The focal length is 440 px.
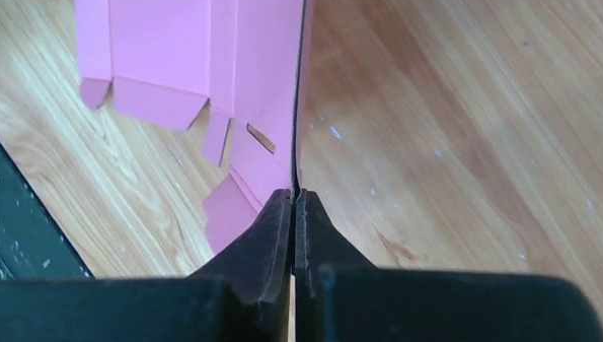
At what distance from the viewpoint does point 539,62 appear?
199 millimetres

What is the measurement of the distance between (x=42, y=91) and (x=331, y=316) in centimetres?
31.1

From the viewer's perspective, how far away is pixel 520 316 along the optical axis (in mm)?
32

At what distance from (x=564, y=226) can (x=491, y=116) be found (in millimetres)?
66

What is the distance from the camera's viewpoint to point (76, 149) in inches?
11.33

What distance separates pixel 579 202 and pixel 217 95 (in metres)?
0.194

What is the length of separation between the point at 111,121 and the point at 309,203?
19.7cm

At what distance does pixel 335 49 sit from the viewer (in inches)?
8.77

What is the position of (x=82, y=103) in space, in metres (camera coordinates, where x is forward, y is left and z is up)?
(0.276, 0.142, 0.044)

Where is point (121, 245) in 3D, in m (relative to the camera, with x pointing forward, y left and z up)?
(0.300, 0.125, -0.051)

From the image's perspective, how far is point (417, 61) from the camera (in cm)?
21.4

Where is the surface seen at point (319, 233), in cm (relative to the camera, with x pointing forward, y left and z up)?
(10.2, -0.4, -1.4)

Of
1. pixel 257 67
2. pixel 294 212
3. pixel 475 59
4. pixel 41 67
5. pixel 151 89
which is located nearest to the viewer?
pixel 294 212

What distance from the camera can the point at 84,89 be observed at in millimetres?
271

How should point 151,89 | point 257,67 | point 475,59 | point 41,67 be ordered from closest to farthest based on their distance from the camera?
point 475,59 < point 257,67 < point 151,89 < point 41,67

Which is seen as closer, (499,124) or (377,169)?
(499,124)

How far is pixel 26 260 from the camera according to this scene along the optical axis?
32.7 cm

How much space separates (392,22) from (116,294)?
0.205m

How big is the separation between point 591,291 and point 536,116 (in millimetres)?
95

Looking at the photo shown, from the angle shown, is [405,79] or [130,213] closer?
[405,79]

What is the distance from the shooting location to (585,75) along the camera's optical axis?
196 mm

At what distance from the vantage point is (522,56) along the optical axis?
0.658 ft

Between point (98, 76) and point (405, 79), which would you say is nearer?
point (405, 79)
